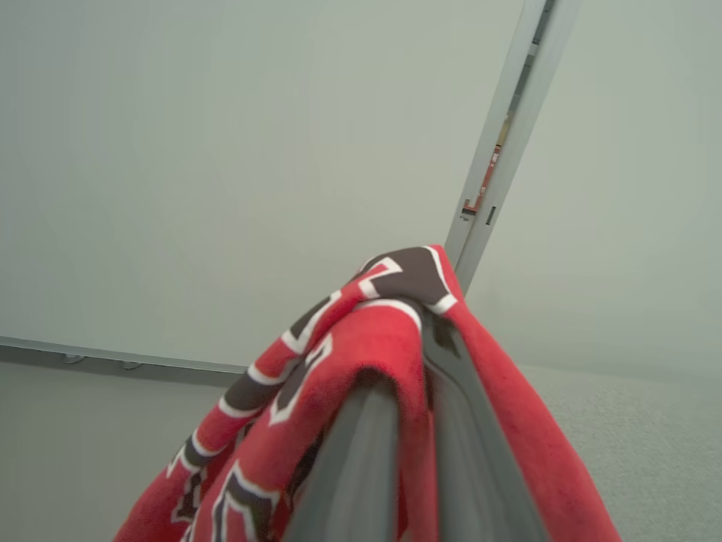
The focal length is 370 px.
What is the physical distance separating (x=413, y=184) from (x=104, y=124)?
469mm

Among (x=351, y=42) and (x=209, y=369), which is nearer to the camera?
(x=351, y=42)

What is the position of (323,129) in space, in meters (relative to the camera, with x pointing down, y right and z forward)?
(-0.218, -0.058, 0.579)

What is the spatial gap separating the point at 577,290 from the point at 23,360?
1.127 meters

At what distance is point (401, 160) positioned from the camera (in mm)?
605

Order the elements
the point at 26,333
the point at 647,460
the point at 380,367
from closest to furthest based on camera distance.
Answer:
the point at 380,367
the point at 647,460
the point at 26,333

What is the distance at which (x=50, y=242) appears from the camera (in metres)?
0.642

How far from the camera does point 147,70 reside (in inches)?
20.92

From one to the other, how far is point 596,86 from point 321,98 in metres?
0.441

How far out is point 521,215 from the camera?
0.653 m

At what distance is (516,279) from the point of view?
71.0 centimetres

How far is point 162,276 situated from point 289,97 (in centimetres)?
37.8

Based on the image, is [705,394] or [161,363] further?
[161,363]

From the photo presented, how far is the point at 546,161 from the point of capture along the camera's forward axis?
0.610m

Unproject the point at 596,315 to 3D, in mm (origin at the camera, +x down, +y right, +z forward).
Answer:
(97, 515, 755)

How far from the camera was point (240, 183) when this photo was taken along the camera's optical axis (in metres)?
0.612

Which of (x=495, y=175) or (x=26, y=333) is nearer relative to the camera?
(x=495, y=175)

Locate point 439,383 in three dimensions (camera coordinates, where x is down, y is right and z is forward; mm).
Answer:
(22, 16, 71)

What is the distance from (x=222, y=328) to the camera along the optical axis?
2.399 ft

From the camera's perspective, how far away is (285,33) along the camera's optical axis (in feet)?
1.685

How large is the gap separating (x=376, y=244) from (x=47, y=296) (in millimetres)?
580

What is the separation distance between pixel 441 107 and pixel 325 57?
7.35 inches

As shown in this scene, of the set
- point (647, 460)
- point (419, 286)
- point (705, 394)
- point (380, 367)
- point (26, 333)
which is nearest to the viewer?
point (380, 367)
